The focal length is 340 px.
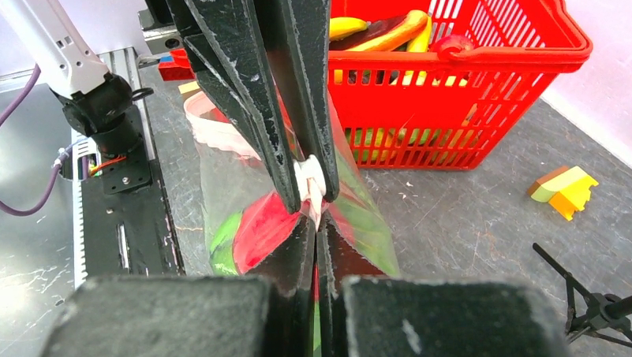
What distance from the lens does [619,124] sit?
0.568m

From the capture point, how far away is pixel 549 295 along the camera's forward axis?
16.92 inches

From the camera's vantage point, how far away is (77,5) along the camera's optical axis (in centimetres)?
67.4

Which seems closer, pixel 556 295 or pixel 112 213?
pixel 556 295

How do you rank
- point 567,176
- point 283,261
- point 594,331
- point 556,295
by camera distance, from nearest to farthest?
point 283,261 → point 594,331 → point 556,295 → point 567,176

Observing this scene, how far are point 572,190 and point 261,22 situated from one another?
0.544 meters

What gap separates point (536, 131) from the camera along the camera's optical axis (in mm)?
601

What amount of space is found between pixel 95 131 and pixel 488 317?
0.578m

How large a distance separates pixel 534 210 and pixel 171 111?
637mm

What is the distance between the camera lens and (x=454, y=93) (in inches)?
15.53

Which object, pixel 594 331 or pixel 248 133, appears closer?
pixel 248 133

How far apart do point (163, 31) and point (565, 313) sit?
51.5 centimetres

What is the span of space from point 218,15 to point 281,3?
0.062 feet

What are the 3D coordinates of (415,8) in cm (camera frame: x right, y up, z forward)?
(17.5, 29.9, 59.2)

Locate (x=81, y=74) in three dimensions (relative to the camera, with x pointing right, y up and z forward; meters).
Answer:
(-0.300, 0.133, 0.436)

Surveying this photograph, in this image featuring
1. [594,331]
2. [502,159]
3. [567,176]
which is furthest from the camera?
[502,159]

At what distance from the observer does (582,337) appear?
1.308ft

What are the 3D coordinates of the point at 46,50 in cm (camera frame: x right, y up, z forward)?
(-31.4, 15.0, 39.7)

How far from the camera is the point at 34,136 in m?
0.604

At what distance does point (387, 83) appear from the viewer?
0.386 metres

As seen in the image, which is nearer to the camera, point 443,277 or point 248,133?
point 248,133

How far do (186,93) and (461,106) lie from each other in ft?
1.601

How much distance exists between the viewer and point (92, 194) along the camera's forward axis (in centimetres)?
52.6
